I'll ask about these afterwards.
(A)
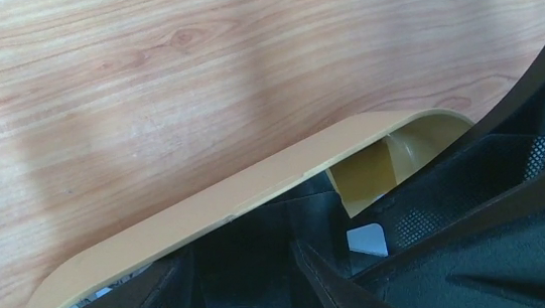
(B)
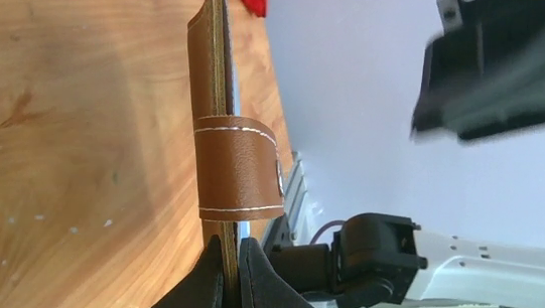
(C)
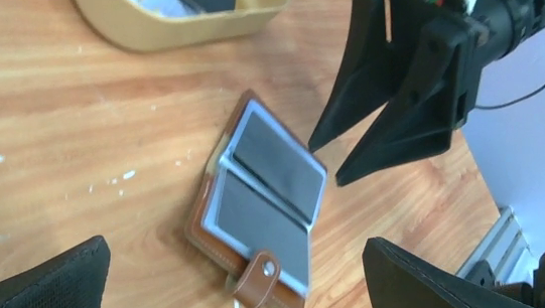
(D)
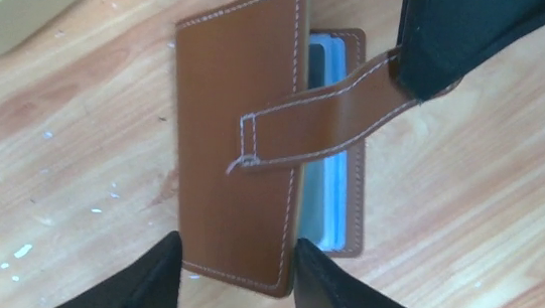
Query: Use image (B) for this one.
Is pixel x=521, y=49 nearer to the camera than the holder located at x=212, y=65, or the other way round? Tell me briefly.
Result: Closer: the holder located at x=212, y=65
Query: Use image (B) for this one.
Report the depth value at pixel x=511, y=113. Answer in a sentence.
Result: Its depth is about 22.6cm.
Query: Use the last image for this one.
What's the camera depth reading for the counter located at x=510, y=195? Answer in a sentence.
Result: The camera is 21.8cm from the counter located at x=510, y=195.
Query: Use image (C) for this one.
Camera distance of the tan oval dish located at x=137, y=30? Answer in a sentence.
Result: It's 26.6cm away.
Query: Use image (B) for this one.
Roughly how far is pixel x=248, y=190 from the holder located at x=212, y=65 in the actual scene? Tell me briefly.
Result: Estimated: 3.2cm.
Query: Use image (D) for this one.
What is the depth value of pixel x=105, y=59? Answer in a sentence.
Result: I'd say 19.4cm.
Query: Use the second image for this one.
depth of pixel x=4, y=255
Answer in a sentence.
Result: It's roughly 15.1cm from the lens.
